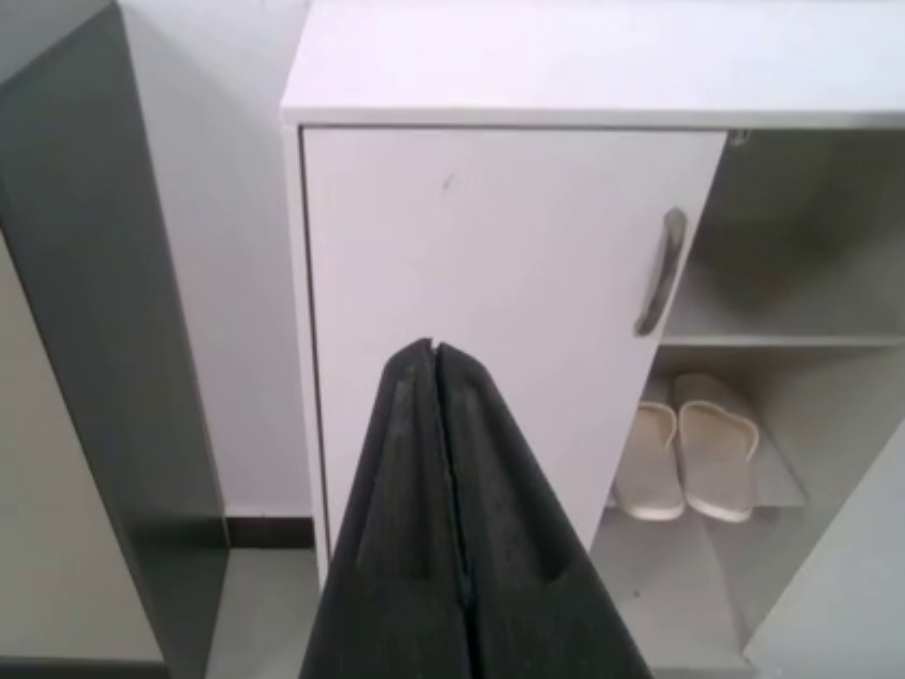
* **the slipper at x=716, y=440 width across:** 8.1cm
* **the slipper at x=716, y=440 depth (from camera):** 74.7cm
